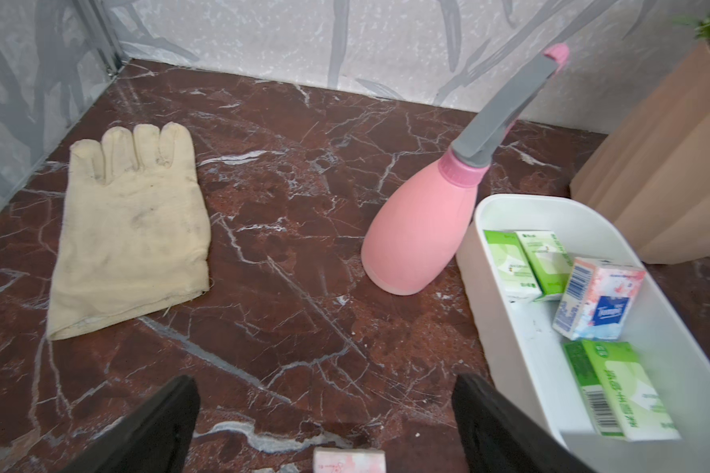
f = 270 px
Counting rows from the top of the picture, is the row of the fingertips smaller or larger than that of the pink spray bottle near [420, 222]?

larger

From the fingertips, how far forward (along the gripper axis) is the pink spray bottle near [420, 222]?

13.4 centimetres

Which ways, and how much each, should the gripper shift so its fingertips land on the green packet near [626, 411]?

right by 25.6 centimetres, down by 14.0 centimetres and forward by 7.8 centimetres

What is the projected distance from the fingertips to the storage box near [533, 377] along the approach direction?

7.0 centimetres

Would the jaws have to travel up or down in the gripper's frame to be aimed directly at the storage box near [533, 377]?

down

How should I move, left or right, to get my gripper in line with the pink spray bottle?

right

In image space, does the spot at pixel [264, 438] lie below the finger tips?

yes

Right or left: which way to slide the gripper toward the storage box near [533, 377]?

right

